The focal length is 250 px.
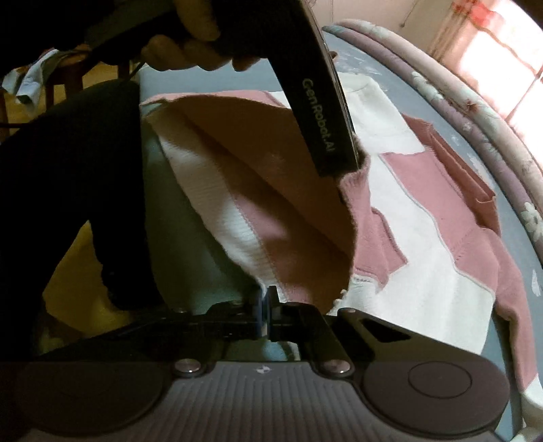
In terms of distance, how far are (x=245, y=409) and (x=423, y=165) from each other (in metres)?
0.444

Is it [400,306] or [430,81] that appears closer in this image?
[400,306]

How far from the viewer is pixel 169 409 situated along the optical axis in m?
0.037

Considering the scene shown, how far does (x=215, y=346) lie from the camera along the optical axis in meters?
0.064

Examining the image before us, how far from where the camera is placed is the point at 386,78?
712mm

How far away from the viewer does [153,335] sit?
69 millimetres

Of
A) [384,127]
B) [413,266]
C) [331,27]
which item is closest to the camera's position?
[413,266]

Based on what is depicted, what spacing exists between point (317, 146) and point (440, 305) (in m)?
0.215

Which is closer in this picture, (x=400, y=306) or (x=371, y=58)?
(x=400, y=306)

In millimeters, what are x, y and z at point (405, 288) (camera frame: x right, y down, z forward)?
(123, 47, 196)

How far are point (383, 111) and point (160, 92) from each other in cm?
37.0

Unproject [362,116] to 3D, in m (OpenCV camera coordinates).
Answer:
(0.156, -0.190, 0.354)

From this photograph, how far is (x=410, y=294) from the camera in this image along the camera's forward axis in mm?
194

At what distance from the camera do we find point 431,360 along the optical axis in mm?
52

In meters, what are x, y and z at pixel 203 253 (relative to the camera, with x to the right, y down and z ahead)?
(-0.038, 0.012, 0.153)

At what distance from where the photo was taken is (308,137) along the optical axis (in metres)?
0.084

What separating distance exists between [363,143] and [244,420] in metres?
0.340

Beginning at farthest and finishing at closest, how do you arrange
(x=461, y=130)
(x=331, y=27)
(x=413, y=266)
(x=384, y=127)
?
(x=331, y=27)
(x=461, y=130)
(x=384, y=127)
(x=413, y=266)

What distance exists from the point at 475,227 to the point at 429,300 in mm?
238

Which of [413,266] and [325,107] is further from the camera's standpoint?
[413,266]

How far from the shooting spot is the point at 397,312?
0.589 feet

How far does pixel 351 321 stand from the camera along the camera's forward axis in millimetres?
79
